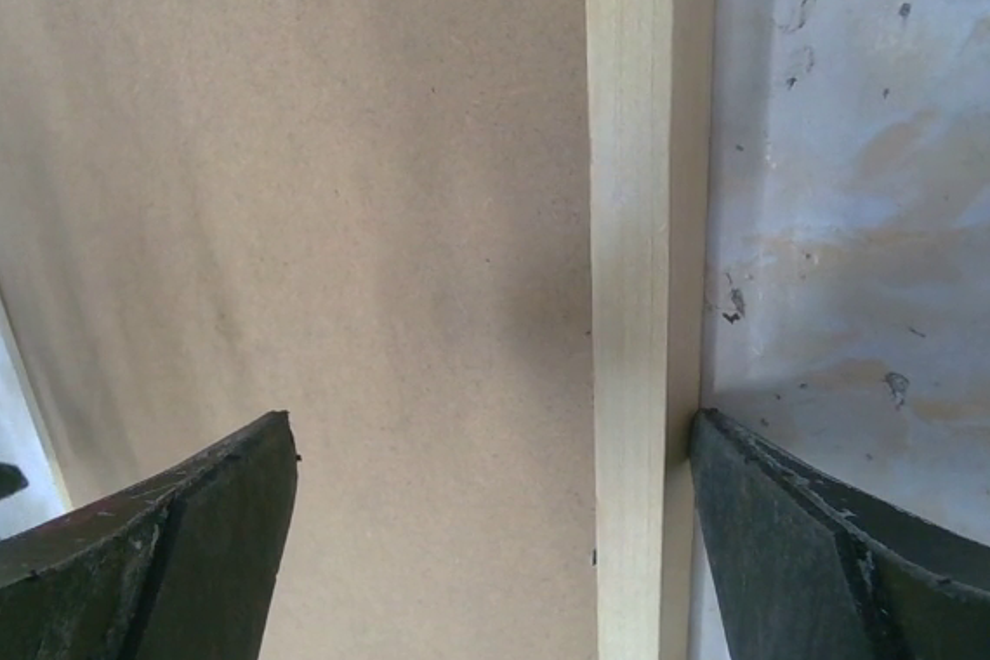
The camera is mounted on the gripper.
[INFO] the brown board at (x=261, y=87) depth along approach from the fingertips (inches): 3.6
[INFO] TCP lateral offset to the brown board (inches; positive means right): -2.4
